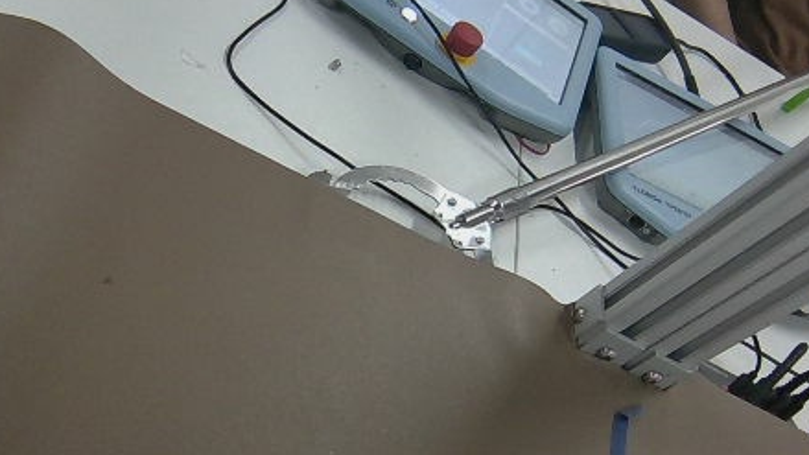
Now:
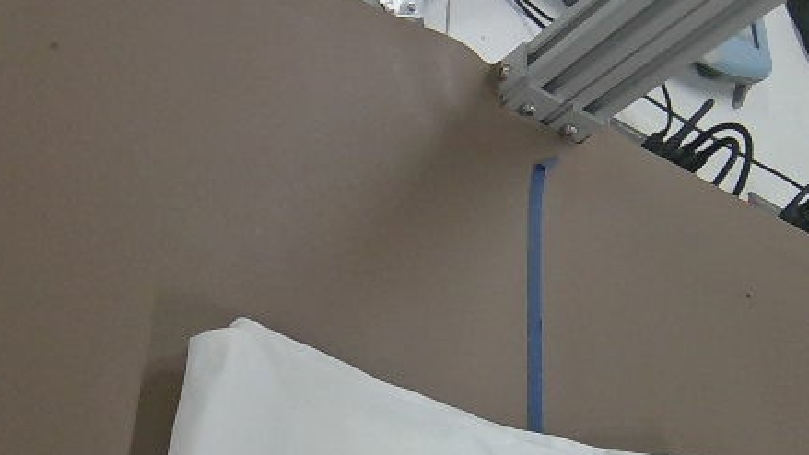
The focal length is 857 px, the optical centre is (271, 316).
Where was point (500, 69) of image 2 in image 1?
[575, 310]
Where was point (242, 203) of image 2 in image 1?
[293, 451]
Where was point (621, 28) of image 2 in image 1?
[707, 277]
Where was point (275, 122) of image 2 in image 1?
[333, 363]
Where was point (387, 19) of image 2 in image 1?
[456, 256]
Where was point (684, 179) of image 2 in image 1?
[782, 431]
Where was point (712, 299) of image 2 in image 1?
out of view
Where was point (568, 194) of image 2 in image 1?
[654, 446]
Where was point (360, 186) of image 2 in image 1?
[423, 434]
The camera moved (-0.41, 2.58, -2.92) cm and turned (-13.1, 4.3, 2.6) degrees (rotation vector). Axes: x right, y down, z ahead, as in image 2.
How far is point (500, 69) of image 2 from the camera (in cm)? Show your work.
In image 1: (575, 310)
Lens distortion: small
Without the rotation = (575, 310) rotated by (13.1, -4.3, -2.6) degrees = (507, 100)
Shift in y = 100 - 69 = 31 px
Pixels from centre = 100 - 316 = -216 px
Depth = (focal length · move down - pixels from centre · move ahead) / shift = (857 · 2.58 - (-216) · (-2.92)) / 31 = (2211.06 - 630.72) / 31 = 1580.34 / 31 = 51.0 cm
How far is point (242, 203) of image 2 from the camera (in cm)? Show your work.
In image 1: (293, 451)
Lens distortion: small
Without the rotation = (293, 451) rotated by (13.1, -4.3, -2.6) degrees = (230, 254)
Shift in y = 254 - 203 = 51 px
Pixels from centre = 254 - 316 = -62 px
Depth = (focal length · move down - pixels from centre · move ahead) / shift = (857 · 2.58 - (-62) · (-2.92)) / 51 = (2211.06 - 181.04) / 51 = 2030.02 / 51 = 39.8 cm
